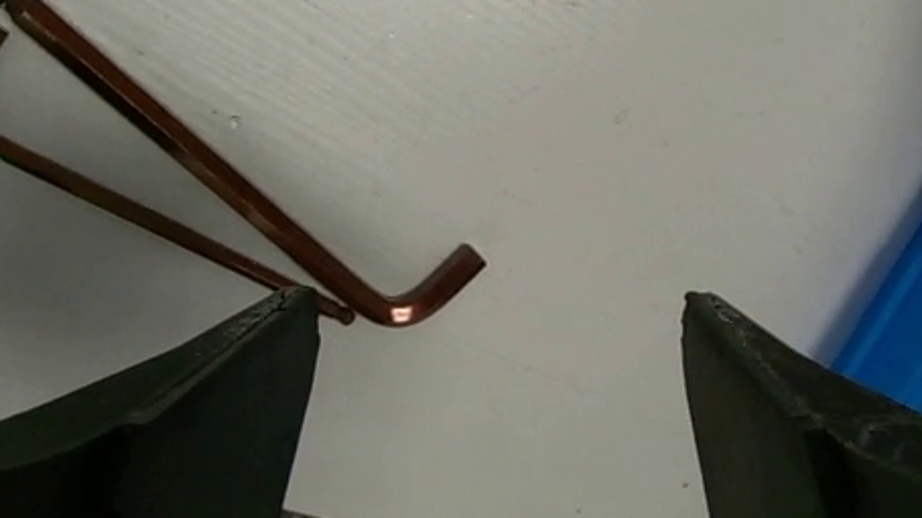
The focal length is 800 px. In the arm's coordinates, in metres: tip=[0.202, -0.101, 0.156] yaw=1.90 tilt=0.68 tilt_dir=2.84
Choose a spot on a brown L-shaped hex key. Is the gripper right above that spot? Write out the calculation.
Brown L-shaped hex key: at (37, 19)
Spot straight below the gripper: (330, 137)
Offset right in the picture ≈ -0.081 m
Offset up in the picture ≈ 0.044 m
Picture right, in the arm's axes = (cos(yaw), sin(yaw)) = (cos(1.90), sin(1.90)) = (-0.323, 0.946)
Picture up, in the arm's axes = (-sin(yaw), cos(yaw)) = (-0.946, -0.323)
Move = offset right × picture right + offset up × picture up = -0.081 × (-0.323, 0.946) + 0.044 × (-0.946, -0.323) = (-0.015, -0.091) m
Target = tip + move = (0.202, -0.101) + (-0.015, -0.091) = (0.187, -0.192) m
Length of the move = √((-0.015)² + (-0.091)²) = 0.092 m
Lined up (within 0.02 m)? 0.092 ≥ 0.02, so no
